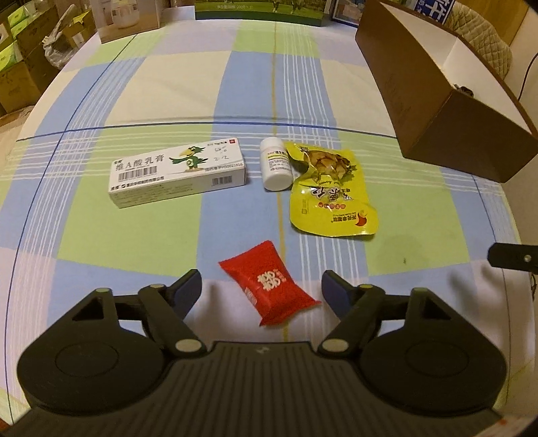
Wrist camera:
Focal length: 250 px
Q: Which statement about distance from the camera is true: the yellow snack pouch is nearer or the red candy packet located at column 258, row 270 is nearer? Format: JSON
A: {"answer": "the red candy packet is nearer"}
Q: Viewing this photo on a small screen that starts at the top and scrolls down, which of the yellow snack pouch or the red candy packet located at column 258, row 270 comes into view first? Format: JSON
A: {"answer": "the yellow snack pouch"}
Q: If you scatter-plot the objects' pixel coordinates on matplotlib's default y-up axes without inverting them, which of the small white bottle located at column 277, row 176 or the red candy packet located at column 258, row 270 is plotted lower? Format: JSON
A: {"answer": "the small white bottle"}
